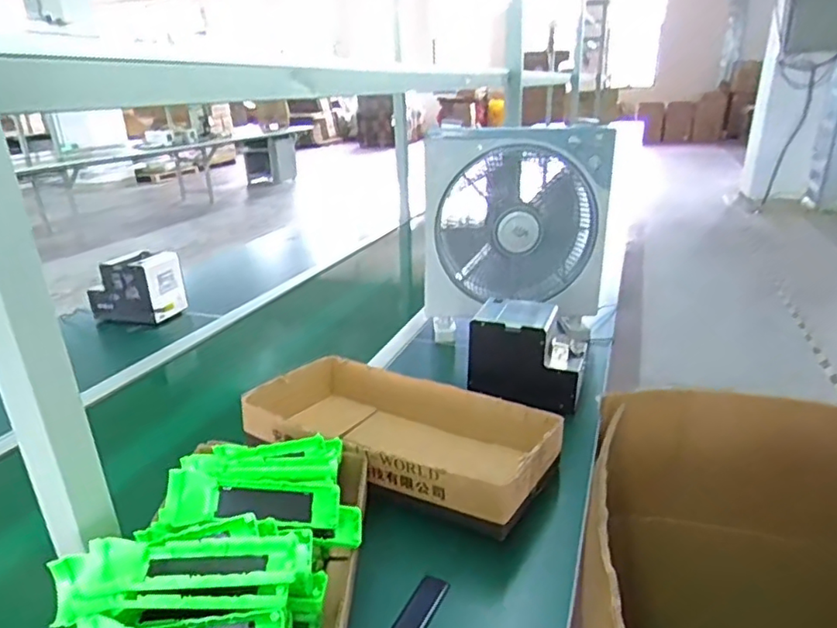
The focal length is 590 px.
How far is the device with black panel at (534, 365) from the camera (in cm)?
98.9
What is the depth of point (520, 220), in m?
1.139
